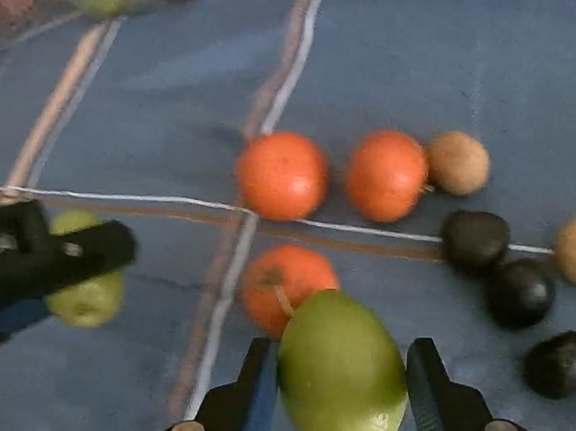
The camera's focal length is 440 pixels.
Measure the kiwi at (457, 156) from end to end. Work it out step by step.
Actual size ≈ 2.6 cm
Edges: (455, 131), (462, 196)
Size in the image = √((462 − 455)² + (196 − 131)²) = 65 px
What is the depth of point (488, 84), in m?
0.188
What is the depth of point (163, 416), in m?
0.169
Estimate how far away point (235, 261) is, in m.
0.189
